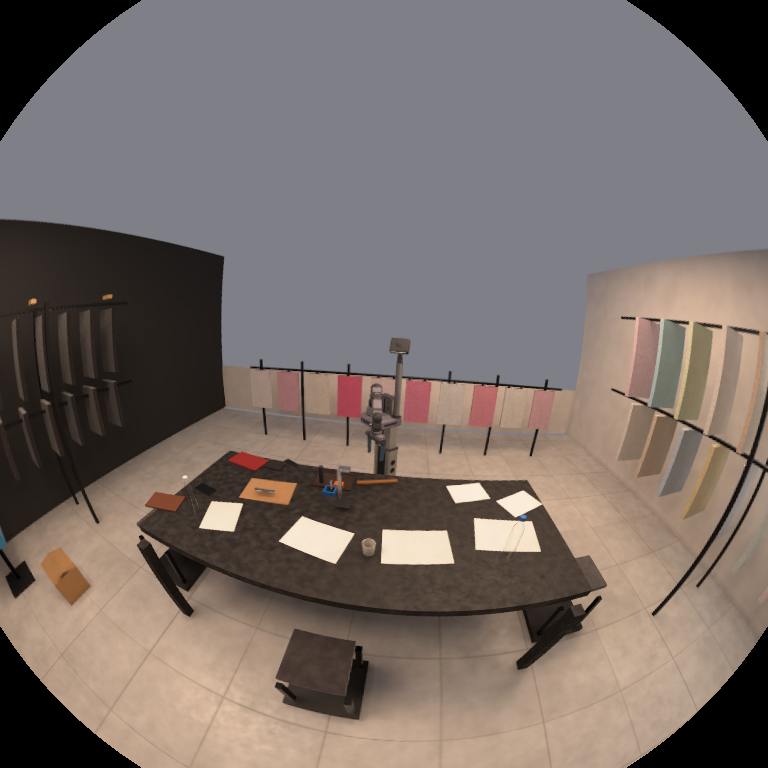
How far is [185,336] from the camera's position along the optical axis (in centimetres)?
385.1

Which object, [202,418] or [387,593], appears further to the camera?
[202,418]

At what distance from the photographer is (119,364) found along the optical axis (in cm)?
248.8

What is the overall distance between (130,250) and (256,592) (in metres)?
4.336

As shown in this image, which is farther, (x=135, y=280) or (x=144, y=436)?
(x=144, y=436)

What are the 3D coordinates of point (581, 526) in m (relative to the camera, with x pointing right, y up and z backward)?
(2.139, -1.543, -2.138)

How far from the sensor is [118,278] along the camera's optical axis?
2223 millimetres

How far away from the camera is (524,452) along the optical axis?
395.6 centimetres

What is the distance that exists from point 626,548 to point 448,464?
102.43 inches

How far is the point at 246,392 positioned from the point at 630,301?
278.90 inches

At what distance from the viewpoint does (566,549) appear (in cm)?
108.9

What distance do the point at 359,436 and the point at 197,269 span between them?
420.8 cm

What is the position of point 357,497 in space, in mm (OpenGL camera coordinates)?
(-169, -726, -1643)

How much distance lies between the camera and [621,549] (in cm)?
165.1

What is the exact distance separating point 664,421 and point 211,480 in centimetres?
393.1

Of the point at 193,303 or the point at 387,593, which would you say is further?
the point at 193,303

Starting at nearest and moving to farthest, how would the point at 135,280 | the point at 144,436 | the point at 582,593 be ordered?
the point at 582,593
the point at 135,280
the point at 144,436

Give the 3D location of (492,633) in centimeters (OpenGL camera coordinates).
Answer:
(73.7, -169.4, -120.2)

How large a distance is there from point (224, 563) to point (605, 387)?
17.075 feet

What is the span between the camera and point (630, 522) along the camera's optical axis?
6.482 ft

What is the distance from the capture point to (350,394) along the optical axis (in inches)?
151.41

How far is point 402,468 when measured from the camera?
349.5 cm

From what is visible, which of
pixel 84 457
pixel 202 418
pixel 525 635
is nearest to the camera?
pixel 525 635
